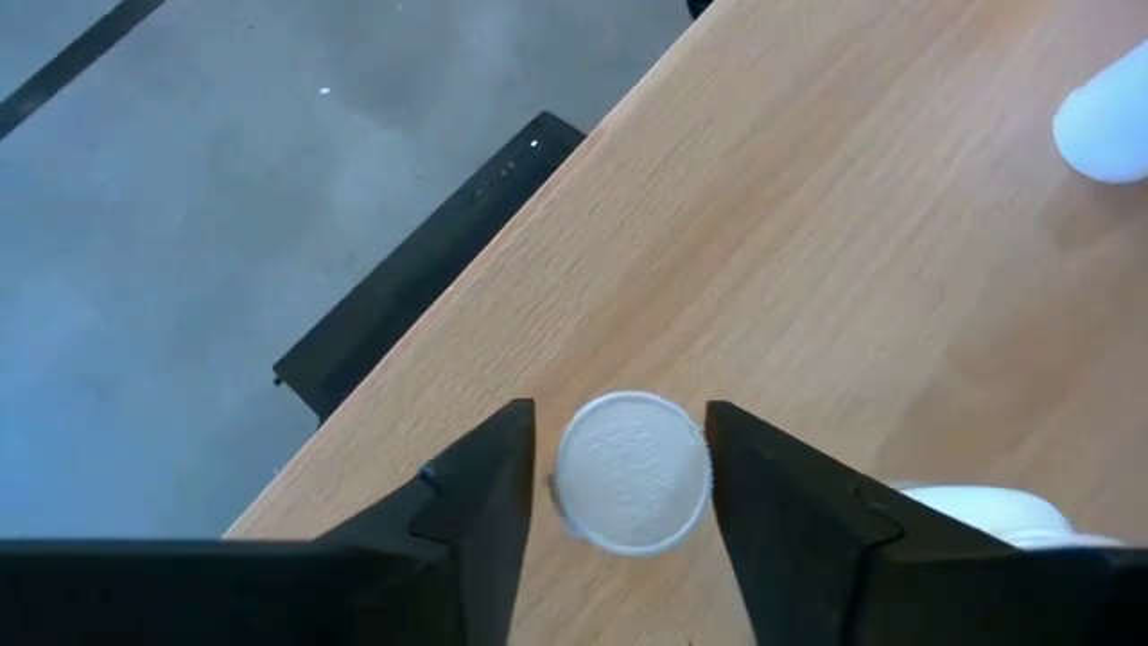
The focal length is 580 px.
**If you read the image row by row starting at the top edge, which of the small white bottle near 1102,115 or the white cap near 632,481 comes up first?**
The small white bottle

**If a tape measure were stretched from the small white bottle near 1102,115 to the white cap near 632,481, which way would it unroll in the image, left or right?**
Left

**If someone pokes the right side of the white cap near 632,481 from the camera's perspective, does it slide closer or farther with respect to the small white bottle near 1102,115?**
Farther

